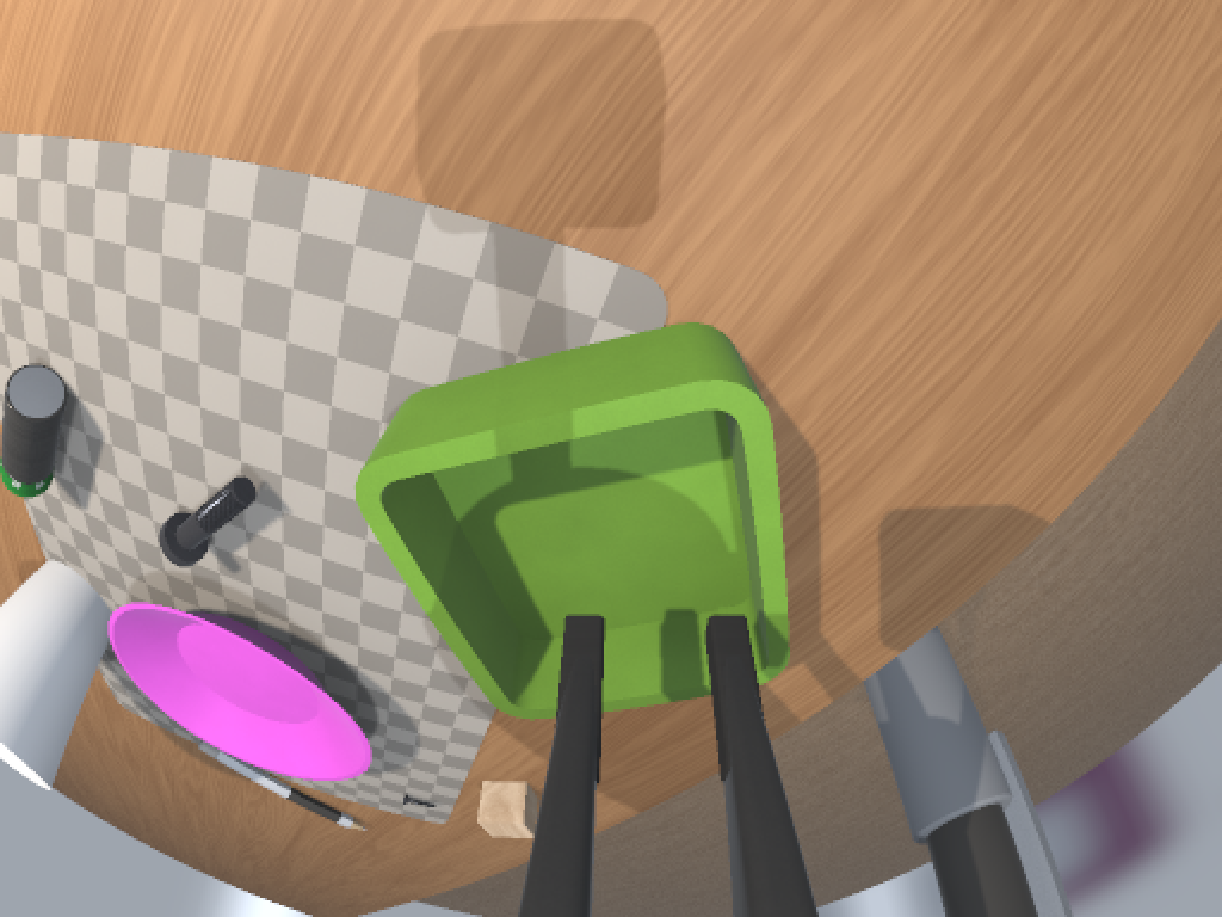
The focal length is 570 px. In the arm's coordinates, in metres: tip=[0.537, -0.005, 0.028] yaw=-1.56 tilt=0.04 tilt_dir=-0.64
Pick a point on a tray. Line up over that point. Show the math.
Tray: pixel (588, 514)
Spot straight below the gripper: (647, 523)
Offset right in the picture ≈ -0.017 m
Offset up in the picture ≈ 0.003 m
Picture right, in the arm's axes = (cos(yaw), sin(yaw)) = (cos(-1.56), sin(-1.56)) = (0.011, -1.000)
Picture up, in the arm's axes = (-sin(yaw), cos(yaw)) = (1.000, 0.011)
Move = offset right × picture right + offset up × picture up = -0.017 × (0.011, -1.000) + 0.003 × (1.000, 0.011) = (0.003, 0.017) m
Goal = tip + move = (0.537, -0.005) + (0.003, 0.017) = (0.540, 0.012) m
Length of the move = √(0.003² + 0.017²) = 0.017 m
Lined up to begin with (within 0.02 m)? 0.017 < 0.02, so yes
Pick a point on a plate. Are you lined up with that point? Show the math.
Plate: pixel (237, 691)
Spot straight below the gripper: (647, 523)
Offset right in the picture ≈ -0.199 m
Offset up in the picture ≈ -0.118 m
Picture right, in the arm's axes = (cos(yaw), sin(yaw)) = (cos(-1.56), sin(-1.56)) = (0.011, -1.000)
Picture up, in the arm's axes = (-sin(yaw), cos(yaw)) = (1.000, 0.011)
Move = offset right × picture right + offset up × picture up = -0.199 × (0.011, -1.000) + (-0.118) × (1.000, 0.011) = (-0.120, 0.198) m
Goal = tip + move = (0.537, -0.005) + (-0.120, 0.198) = (0.417, 0.193) m
Length of the move = √((-0.120)² + 0.198²) = 0.232 m
Lined up (within 0.02 m)? 0.232 ≥ 0.02, so no
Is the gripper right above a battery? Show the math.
Battery: pixel (32, 428)
Spot straight below the gripper: (647, 523)
Offset right in the picture ≈ -0.206 m
Offset up in the picture ≈ 0.048 m
Picture right, in the arm's axes = (cos(yaw), sin(yaw)) = (cos(-1.56), sin(-1.56)) = (0.011, -1.000)
Picture up, in the arm's axes = (-sin(yaw), cos(yaw)) = (1.000, 0.011)
Move = offset right × picture right + offset up × picture up = -0.206 × (0.011, -1.000) + 0.048 × (1.000, 0.011) = (0.046, 0.207) m
Goal = tip + move = (0.537, -0.005) + (0.046, 0.207) = (0.583, 0.202) m
Length of the move = √(0.046² + 0.207²) = 0.212 m
Lined up (within 0.02 m)? 0.212 ≥ 0.02, so no
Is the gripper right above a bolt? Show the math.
Bolt: pixel (206, 521)
Spot straight below the gripper: (647, 523)
Offset right in the picture ≈ -0.142 m
Offset up in the picture ≈ 0.006 m
Picture right, in the arm's axes = (cos(yaw), sin(yaw)) = (cos(-1.56), sin(-1.56)) = (0.011, -1.000)
Picture up, in the arm's axes = (-sin(yaw), cos(yaw)) = (1.000, 0.011)
Move = offset right × picture right + offset up × picture up = -0.142 × (0.011, -1.000) + 0.006 × (1.000, 0.011) = (0.004, 0.142) m
Goal = tip + move = (0.537, -0.005) + (0.004, 0.142) = (0.541, 0.137) m
Length of the move = √(0.004² + 0.142²) = 0.142 m
Lined up (within 0.02 m)? 0.142 ≥ 0.02, so no
